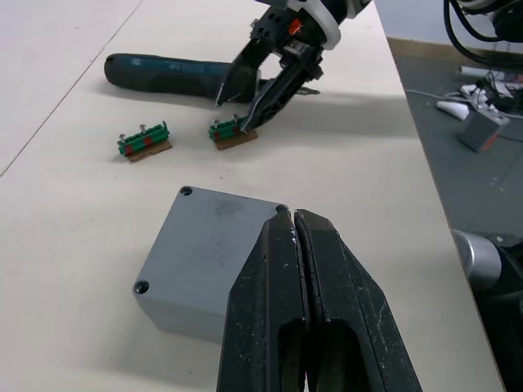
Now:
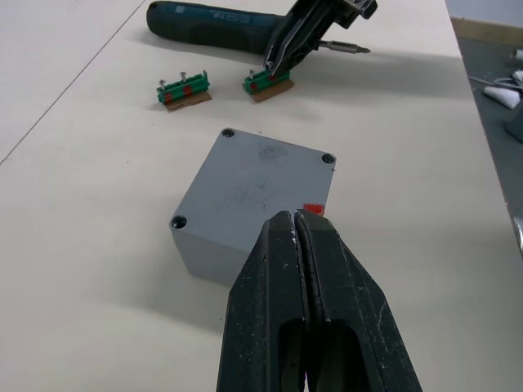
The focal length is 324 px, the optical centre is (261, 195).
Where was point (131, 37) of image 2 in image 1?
[91, 89]
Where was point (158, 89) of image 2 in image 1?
[119, 142]
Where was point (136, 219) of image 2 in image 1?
[101, 278]
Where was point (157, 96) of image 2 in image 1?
[118, 149]
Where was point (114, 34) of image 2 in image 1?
[73, 86]
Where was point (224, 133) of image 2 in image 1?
[182, 191]
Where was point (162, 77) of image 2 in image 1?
[121, 131]
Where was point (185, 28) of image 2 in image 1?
[143, 79]
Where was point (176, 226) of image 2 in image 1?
[139, 291]
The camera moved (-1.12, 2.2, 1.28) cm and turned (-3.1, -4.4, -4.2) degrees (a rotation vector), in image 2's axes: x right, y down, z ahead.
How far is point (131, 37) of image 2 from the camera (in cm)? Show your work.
In image 1: (91, 89)
Lens distortion: small
Without the rotation = (91, 89) rotated by (3.1, 4.4, 4.2) degrees = (127, 62)
Shift in y = 62 - 37 = 25 px
Pixels from centre = 62 - 195 = -133 px
Depth = (focal length * move down - pixels from centre * move ahead) / shift = (324 * 2.2 - (-133) * 1.28) / 25 = (712.8 - (-170.24)) / 25 = 883.04 / 25 = 35.3 cm
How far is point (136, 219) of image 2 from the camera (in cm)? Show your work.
In image 1: (101, 278)
Lens distortion: small
Without the rotation = (101, 278) rotated by (3.1, 4.4, 4.2) degrees = (128, 247)
Shift in y = 247 - 219 = 28 px
Pixels from centre = 247 - 195 = 52 px
Depth = (focal length * move down - pixels from centre * move ahead) / shift = (324 * 2.2 - 52 * 1.28) / 28 = (712.8 - 66.56) / 28 = 646.24 / 28 = 23.1 cm
